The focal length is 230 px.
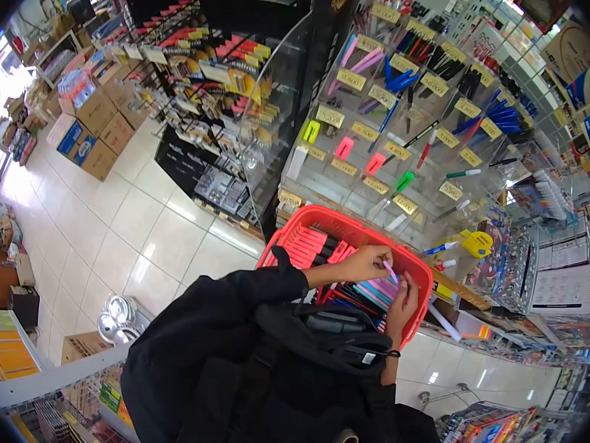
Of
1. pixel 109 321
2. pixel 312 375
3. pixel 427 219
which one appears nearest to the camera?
pixel 312 375

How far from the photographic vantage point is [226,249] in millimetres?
1388

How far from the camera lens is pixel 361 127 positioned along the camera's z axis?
0.388m

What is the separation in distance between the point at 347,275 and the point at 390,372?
0.254 m

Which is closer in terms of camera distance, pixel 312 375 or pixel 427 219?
pixel 312 375

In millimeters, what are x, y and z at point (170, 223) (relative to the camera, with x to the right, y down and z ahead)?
(-834, 14, 1362)

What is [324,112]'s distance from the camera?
0.390 m

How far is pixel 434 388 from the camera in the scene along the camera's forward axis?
1188mm

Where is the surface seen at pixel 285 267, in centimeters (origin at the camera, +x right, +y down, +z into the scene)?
(-1.7, 8.8, 42.6)

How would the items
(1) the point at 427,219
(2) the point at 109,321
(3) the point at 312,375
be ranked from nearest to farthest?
(3) the point at 312,375
(1) the point at 427,219
(2) the point at 109,321

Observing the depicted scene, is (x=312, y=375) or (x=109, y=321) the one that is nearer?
(x=312, y=375)

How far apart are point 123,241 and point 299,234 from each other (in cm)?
139.8

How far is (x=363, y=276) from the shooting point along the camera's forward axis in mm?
431

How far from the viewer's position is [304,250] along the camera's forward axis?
1.934 ft

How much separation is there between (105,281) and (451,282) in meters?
1.978

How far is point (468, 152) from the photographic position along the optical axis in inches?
13.28

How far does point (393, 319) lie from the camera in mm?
442

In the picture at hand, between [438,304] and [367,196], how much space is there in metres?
1.034

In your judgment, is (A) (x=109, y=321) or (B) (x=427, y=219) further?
(A) (x=109, y=321)

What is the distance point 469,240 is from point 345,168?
1.207ft

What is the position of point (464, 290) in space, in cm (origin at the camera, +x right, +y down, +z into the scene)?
(49.6, 20.2, 50.9)

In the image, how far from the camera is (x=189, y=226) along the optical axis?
138.0 centimetres

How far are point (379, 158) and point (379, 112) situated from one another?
103 mm
